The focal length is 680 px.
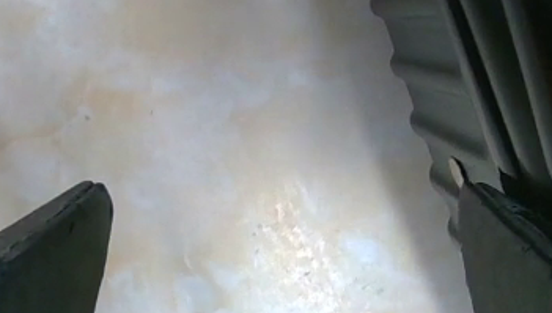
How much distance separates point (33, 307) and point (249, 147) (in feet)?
0.466

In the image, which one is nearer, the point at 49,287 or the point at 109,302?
the point at 49,287

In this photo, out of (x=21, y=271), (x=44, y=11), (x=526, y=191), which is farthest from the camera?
(x=44, y=11)

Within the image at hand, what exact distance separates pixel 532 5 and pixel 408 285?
17.1cm

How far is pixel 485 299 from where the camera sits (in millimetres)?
135

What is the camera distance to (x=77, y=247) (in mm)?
128

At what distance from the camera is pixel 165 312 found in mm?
252

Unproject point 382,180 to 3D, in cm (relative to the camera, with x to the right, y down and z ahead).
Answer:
(3.9, 0.8, 25.0)

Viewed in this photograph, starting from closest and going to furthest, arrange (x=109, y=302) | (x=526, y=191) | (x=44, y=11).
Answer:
1. (x=526, y=191)
2. (x=44, y=11)
3. (x=109, y=302)

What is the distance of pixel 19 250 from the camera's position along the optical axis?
103 mm

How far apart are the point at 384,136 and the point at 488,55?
0.125 meters

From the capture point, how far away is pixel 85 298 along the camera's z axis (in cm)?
13.4

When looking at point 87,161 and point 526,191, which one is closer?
point 526,191

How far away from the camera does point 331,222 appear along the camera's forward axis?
0.825 feet

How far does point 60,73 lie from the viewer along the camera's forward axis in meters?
0.231

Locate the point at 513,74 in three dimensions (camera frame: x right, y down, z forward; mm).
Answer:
(42, -14, 118)

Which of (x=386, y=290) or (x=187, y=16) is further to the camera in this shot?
(x=386, y=290)

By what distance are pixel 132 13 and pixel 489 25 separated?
0.471 feet

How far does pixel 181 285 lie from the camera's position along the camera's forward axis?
251mm

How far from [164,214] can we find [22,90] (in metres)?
0.065

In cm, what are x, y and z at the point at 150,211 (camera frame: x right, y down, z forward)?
(-4.5, 1.9, 24.4)

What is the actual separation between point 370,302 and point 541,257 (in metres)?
0.159

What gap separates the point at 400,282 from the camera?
0.259m
